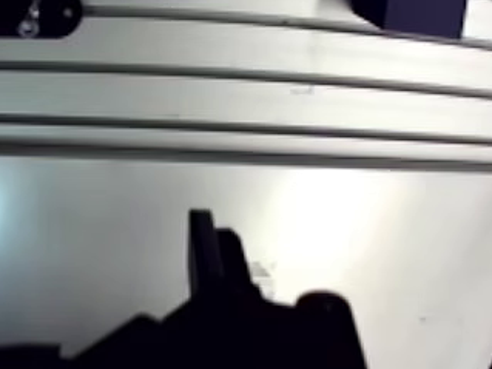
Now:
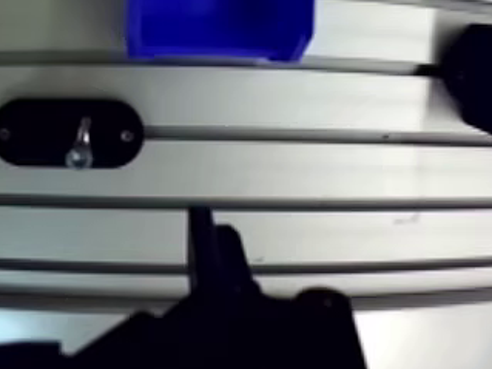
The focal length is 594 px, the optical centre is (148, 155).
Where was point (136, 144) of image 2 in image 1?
[76, 19]
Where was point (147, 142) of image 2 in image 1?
[85, 18]
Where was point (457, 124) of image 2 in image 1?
[347, 14]
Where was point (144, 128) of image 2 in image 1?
[82, 7]
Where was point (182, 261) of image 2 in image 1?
[113, 115]
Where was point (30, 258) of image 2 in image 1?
out of view
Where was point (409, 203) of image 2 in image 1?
[306, 77]
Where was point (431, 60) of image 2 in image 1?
out of view
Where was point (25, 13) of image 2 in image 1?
out of view
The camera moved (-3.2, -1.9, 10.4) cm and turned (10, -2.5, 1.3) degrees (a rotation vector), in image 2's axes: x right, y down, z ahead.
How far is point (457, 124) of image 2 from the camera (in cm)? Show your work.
Same point in image 1: (347, 14)
Lens distortion: too large to triangulate
Depth ≈ 39.4 cm
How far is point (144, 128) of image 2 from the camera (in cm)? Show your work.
Same point in image 1: (82, 7)
Lens distortion: small
Without the rotation = (82, 7) rotated by (-10, 2.5, -1.3) degrees = (108, 115)
Parallax in x = 108 - 144 = -36 px
Pixels from centre = 108 - 148 = -40 px
Depth = (focal length · move right - pixels from centre · move ahead) / parallax = (594 · (-3.2) - (-40) · 10.4) / (-36) = (-1900.8 - (-416)) / (-36) = -1484.8 / (-36) = 41.2 cm
